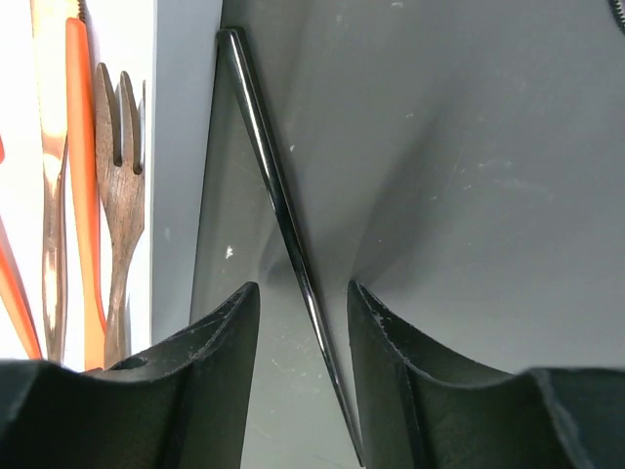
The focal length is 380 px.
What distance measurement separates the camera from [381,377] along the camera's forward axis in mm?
78

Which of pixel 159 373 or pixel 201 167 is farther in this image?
pixel 201 167

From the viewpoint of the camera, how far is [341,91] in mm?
109

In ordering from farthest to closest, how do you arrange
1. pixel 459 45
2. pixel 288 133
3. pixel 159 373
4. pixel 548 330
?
pixel 548 330
pixel 288 133
pixel 459 45
pixel 159 373

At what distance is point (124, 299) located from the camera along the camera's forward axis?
0.168 metres

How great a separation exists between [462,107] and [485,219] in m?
0.038

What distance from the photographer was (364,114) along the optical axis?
0.112 m

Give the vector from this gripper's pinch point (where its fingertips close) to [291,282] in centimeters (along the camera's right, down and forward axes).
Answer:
(-0.5, -0.2, 0.4)

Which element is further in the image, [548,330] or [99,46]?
[548,330]

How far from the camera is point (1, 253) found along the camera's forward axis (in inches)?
6.63

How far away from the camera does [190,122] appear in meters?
0.112

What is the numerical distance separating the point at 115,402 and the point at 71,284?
15.7 centimetres

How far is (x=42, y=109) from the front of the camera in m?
0.125

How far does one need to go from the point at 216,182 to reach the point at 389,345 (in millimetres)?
82

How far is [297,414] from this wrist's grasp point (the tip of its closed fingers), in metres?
0.095

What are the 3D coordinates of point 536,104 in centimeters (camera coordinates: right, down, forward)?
(6.1, -3.6, 10.3)

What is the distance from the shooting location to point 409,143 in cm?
11.4

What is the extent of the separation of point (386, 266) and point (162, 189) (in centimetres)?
8.1

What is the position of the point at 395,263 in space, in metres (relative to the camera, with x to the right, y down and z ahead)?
(0.030, 0.009, 0.140)

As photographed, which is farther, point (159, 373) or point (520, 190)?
point (520, 190)

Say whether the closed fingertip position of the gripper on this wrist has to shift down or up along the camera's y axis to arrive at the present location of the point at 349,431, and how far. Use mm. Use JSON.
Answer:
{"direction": "down", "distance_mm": 85}

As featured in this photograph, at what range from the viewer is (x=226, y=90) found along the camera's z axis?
0.115 metres

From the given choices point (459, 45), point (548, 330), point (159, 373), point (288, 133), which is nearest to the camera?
point (159, 373)

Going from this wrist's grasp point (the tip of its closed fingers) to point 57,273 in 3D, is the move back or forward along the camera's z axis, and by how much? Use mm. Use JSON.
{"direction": "forward", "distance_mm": 20}

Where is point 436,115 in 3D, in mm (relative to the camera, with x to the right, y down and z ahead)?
(35, -35, 109)

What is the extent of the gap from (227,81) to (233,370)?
0.082 m

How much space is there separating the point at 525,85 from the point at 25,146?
16.3cm
